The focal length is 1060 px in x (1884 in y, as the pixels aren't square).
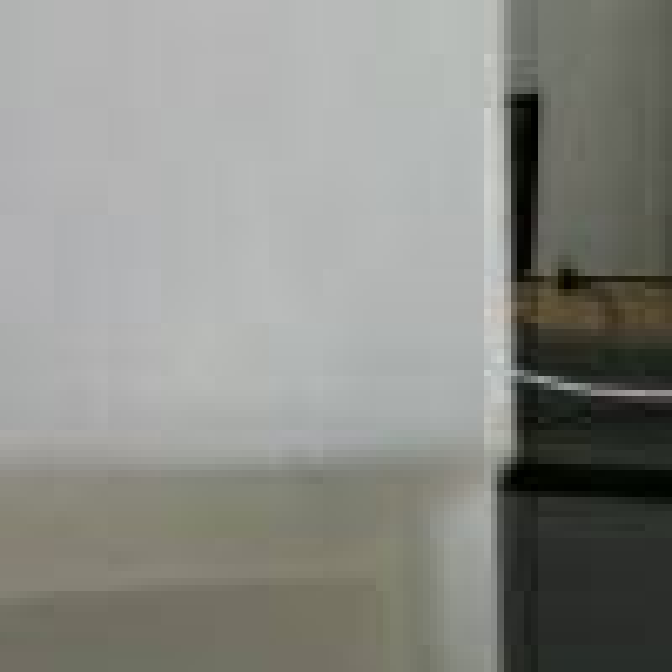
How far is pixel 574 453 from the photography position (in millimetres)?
1019

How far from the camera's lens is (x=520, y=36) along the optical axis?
2757mm

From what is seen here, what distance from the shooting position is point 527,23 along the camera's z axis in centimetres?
274.8

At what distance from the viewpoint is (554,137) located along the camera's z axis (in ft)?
9.191

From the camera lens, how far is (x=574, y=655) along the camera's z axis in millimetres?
309

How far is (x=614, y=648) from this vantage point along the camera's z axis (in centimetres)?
31.1

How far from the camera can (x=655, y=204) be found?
2.801m
